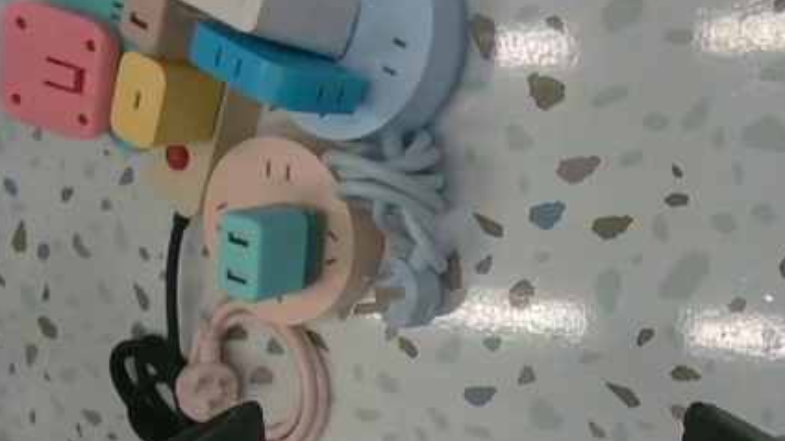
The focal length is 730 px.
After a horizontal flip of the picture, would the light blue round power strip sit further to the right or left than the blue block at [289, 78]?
Left

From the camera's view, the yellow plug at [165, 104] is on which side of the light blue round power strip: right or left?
Left

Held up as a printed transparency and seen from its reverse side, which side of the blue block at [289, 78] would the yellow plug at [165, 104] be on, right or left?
Right

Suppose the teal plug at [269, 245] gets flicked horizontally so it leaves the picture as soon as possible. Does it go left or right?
Left

